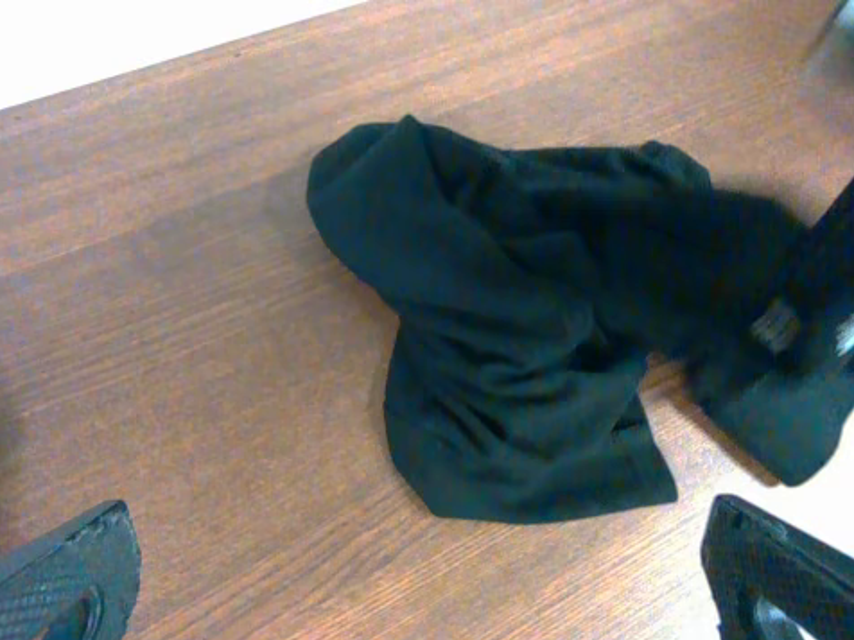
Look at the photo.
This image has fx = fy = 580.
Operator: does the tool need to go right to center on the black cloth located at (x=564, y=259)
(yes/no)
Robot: yes
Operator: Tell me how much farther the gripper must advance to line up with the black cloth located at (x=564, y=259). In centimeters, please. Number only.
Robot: 24.2
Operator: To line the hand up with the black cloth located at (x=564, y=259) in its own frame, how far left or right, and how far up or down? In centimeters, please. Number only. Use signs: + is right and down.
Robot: 7.9, 4.0
